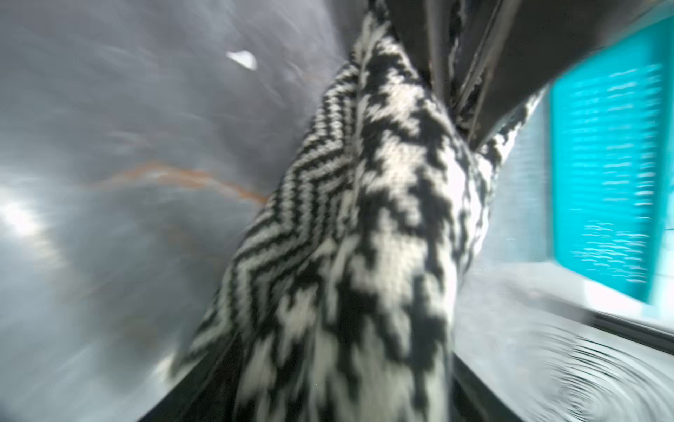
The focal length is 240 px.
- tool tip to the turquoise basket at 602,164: 43 centimeters
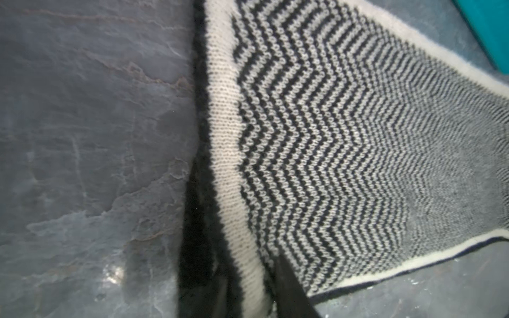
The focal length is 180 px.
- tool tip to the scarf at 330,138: 9 centimeters
